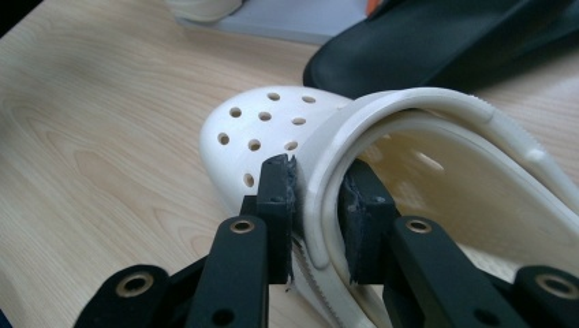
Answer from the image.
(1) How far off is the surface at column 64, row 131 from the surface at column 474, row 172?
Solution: Approx. 37.2 cm.
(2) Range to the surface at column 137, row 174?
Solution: Approx. 26.1 cm.
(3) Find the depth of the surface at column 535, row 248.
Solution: Approx. 11.0 cm.
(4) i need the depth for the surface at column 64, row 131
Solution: Approx. 31.4 cm.
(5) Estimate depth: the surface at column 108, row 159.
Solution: Approx. 27.9 cm.
